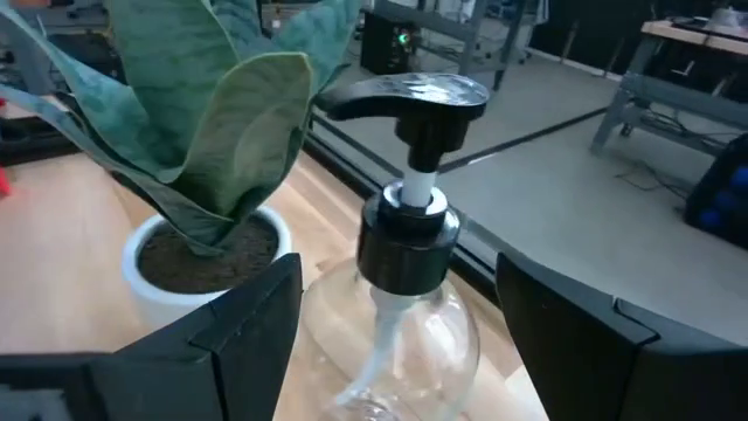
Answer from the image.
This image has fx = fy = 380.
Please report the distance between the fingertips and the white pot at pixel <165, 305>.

roughly 14.7 centimetres

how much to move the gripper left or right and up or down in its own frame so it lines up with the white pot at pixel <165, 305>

11.7 centimetres left, 5.9 centimetres down

